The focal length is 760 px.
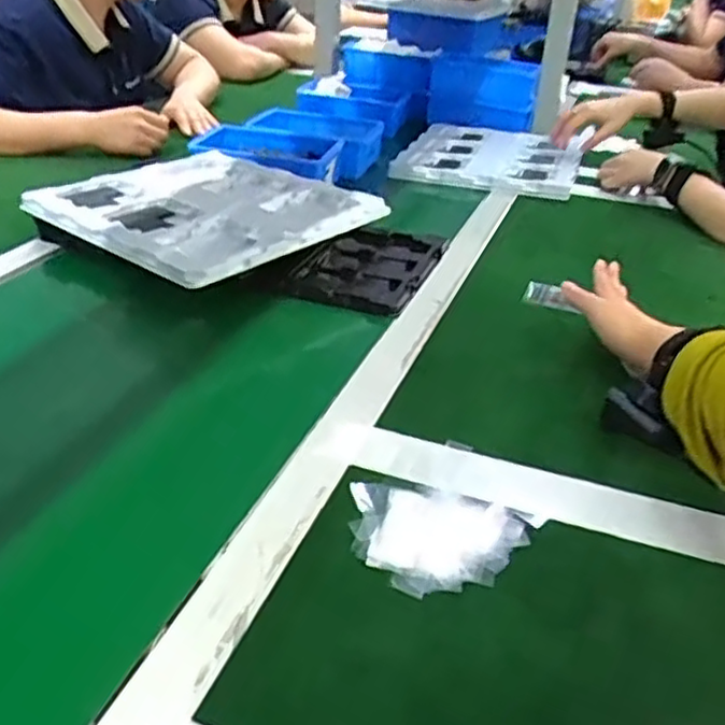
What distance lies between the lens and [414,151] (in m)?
1.24

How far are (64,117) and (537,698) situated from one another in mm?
1064

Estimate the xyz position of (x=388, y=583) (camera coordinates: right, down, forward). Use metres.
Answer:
(0.016, 0.134, 0.457)

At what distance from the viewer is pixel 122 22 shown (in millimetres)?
1387

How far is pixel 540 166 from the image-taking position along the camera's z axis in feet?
4.05

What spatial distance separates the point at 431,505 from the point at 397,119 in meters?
1.07

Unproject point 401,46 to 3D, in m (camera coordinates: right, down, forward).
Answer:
(0.077, -0.619, 1.483)

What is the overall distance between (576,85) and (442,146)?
0.69 meters

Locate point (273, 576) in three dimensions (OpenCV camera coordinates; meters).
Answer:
(-0.054, 0.129, 0.457)

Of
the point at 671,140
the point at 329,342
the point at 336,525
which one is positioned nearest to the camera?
the point at 336,525

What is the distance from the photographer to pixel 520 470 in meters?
0.56

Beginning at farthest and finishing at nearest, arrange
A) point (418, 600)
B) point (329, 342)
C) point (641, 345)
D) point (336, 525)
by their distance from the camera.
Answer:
point (329, 342)
point (641, 345)
point (336, 525)
point (418, 600)

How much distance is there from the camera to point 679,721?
378 mm

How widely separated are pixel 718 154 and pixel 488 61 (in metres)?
0.46

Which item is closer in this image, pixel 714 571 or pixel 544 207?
pixel 714 571

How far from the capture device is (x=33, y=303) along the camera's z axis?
827 millimetres

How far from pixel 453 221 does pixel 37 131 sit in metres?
0.66

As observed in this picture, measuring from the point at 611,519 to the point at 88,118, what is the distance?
3.174 feet

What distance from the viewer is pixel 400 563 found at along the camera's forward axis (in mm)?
473

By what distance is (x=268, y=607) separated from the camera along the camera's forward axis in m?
0.44

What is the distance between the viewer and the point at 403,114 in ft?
4.68

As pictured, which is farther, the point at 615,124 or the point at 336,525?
the point at 615,124

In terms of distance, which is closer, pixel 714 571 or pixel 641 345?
pixel 714 571
